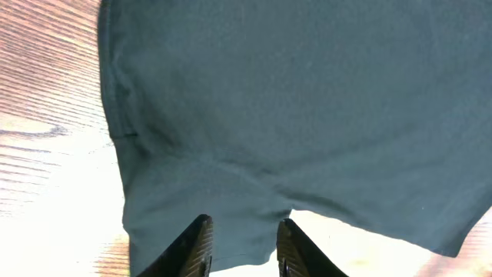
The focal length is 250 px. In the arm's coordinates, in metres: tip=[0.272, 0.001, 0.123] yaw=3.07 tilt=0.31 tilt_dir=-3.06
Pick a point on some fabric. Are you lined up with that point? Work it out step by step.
Fabric: at (308, 91)
Where the gripper would land: (198, 118)
Gap right in the picture ≈ 0.105 m
Gap up in the picture ≈ 0.017 m
Picture right, in the arm's axes = (cos(yaw), sin(yaw)) = (cos(3.07), sin(3.07)) = (-0.997, 0.072)
Picture up, in the arm's axes = (-sin(yaw), cos(yaw)) = (-0.072, -0.997)
Move = gap right * picture right + gap up * picture up = 0.105 * (-0.997, 0.072) + 0.017 * (-0.072, -0.997) = (-0.106, -0.009) m
Target = tip + move = (0.272, 0.001) + (-0.106, -0.009) = (0.166, -0.008) m
Distance to move = sqrt((-0.106)^2 + (-0.009)^2) = 0.106 m
Lined up (within 0.02 m)? 0.106 >= 0.02, so no
